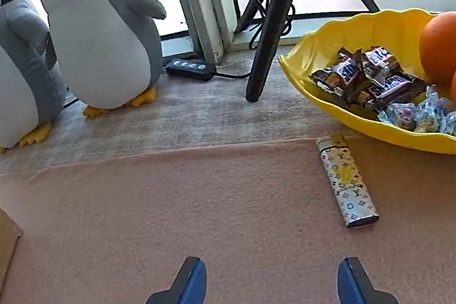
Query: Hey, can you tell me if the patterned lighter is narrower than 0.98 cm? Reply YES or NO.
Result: NO
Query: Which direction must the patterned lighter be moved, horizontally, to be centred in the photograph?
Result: left
